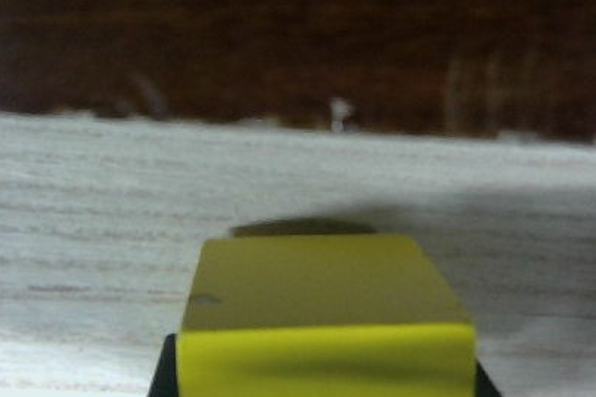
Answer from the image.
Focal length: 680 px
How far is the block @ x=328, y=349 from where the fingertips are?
From the end effector fingertips to the block @ x=328, y=349 it is 51 mm.
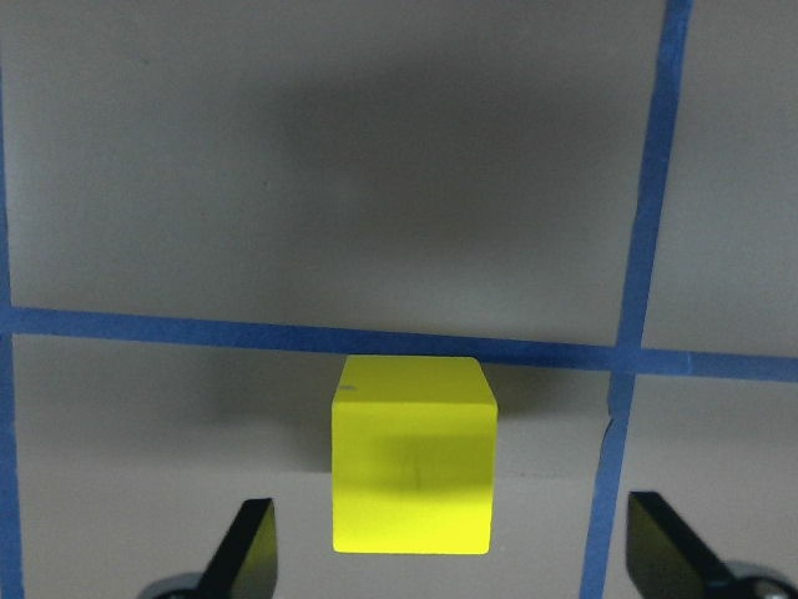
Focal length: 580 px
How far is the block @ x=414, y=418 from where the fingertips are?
From the end effector fingertips to the block @ x=414, y=418 it is 27 mm.
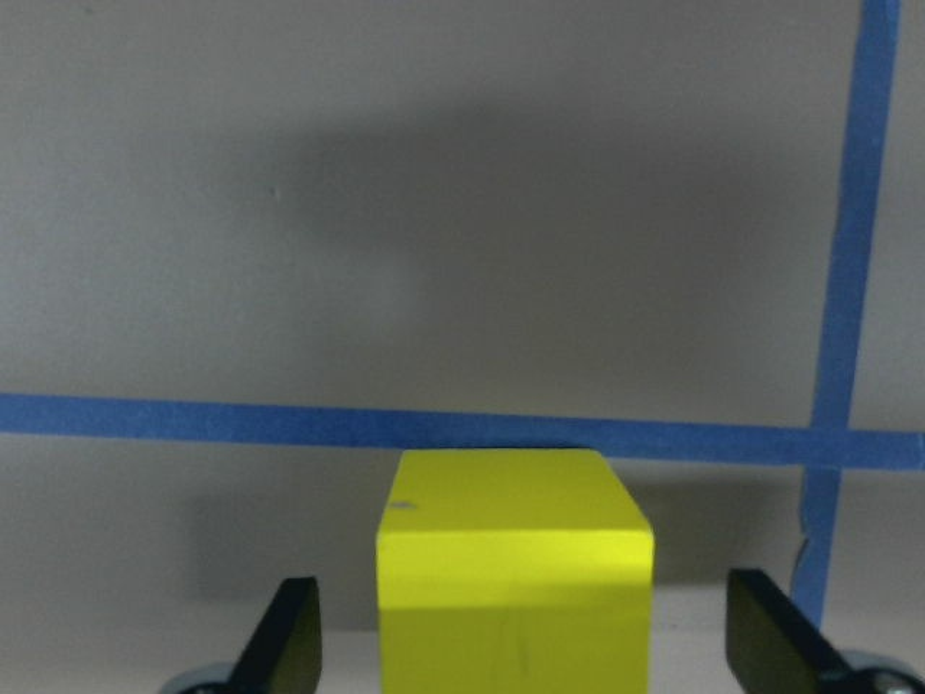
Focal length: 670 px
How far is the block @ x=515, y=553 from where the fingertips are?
From the end effector fingertips to the block @ x=515, y=553 it is 50 mm.
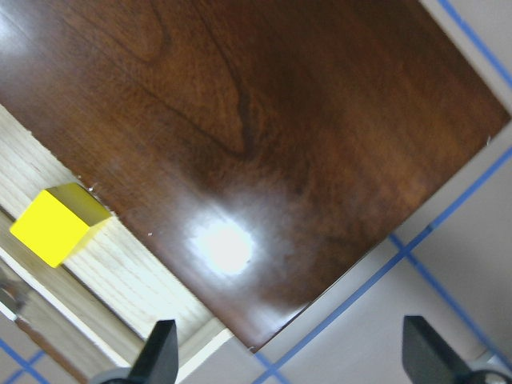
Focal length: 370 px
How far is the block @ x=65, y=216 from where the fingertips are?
From the end effector fingertips to the block @ x=65, y=216 it is 293 mm.
